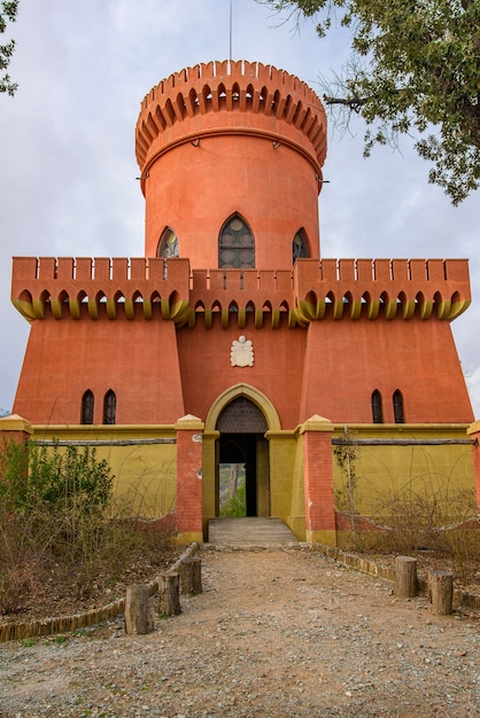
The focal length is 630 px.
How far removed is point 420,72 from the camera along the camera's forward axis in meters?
7.26

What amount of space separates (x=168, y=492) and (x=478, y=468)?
594 centimetres

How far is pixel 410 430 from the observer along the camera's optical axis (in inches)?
571

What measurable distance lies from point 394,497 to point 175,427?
4.39 m

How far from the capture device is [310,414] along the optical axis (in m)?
14.6

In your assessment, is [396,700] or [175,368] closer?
[396,700]

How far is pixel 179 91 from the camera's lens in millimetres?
18031

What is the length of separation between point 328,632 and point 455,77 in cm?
594

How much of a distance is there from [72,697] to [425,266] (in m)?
13.5

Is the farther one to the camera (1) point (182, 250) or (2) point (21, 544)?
(1) point (182, 250)

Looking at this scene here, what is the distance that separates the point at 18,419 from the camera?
38.4 feet

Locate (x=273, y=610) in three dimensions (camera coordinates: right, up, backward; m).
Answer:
(0.37, -2.73, -6.81)

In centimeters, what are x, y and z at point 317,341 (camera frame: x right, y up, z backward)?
(189, 43, -1535)

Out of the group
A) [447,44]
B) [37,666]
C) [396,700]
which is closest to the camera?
[396,700]

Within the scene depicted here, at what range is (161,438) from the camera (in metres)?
12.9

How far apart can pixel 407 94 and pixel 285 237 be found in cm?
1012

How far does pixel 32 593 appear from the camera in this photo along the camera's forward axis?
23.2 feet

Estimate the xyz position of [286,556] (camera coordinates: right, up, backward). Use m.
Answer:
(0.81, -3.45, -10.95)

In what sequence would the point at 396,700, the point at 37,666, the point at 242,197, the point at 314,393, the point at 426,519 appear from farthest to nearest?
the point at 242,197 > the point at 314,393 > the point at 426,519 > the point at 37,666 > the point at 396,700

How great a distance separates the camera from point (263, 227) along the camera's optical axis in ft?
57.3

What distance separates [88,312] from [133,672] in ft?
37.1

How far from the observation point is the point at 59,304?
14977mm

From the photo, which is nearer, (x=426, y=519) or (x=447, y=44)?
(x=447, y=44)
